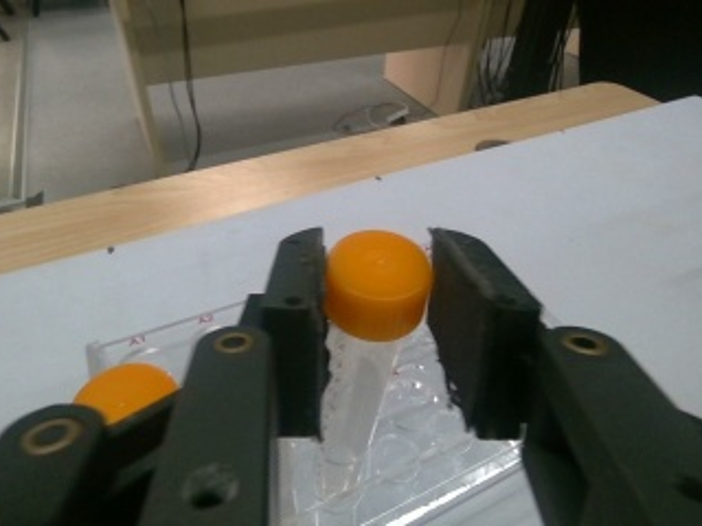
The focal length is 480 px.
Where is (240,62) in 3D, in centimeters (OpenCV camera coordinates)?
(-32.8, -59.3, 138.9)

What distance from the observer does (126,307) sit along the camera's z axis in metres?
0.26

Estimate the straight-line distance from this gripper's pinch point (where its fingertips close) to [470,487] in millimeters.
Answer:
136

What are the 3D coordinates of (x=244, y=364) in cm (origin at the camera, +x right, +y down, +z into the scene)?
(-1.5, 1.4, 6.6)

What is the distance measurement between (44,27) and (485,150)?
3.28m

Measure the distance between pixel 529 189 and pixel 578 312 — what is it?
0.416 ft

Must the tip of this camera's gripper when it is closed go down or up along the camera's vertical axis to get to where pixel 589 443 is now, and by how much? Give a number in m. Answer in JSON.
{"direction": "down", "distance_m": 0.019}

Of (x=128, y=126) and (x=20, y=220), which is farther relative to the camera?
(x=128, y=126)

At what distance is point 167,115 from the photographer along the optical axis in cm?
178.3

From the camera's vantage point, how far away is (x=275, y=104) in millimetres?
2027

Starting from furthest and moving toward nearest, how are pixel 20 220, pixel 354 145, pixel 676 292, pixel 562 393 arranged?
pixel 354 145
pixel 20 220
pixel 676 292
pixel 562 393

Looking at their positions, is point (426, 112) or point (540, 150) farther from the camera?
point (426, 112)

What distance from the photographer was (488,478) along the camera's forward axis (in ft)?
0.67

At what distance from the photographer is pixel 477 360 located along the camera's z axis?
0.08 metres

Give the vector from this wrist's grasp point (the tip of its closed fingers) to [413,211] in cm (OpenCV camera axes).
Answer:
(4.0, -3.9, 23.2)

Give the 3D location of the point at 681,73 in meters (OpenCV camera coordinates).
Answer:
(0.745, -0.429, 1.106)

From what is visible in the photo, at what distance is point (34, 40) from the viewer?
2.54 m

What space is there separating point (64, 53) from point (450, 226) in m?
2.82

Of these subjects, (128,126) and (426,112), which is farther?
(426,112)

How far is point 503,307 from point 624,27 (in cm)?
145.4

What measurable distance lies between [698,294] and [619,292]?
0.157 feet

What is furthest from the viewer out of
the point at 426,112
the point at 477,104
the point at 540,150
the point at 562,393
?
the point at 426,112

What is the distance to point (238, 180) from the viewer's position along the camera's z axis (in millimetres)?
397

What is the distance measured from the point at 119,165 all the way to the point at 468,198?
1570 millimetres

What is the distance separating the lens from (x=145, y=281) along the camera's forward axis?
27.8 cm

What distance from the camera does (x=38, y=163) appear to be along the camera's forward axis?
5.283 feet

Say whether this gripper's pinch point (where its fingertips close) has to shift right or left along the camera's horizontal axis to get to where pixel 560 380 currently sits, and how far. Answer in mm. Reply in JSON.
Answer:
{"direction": "right", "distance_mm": 24}
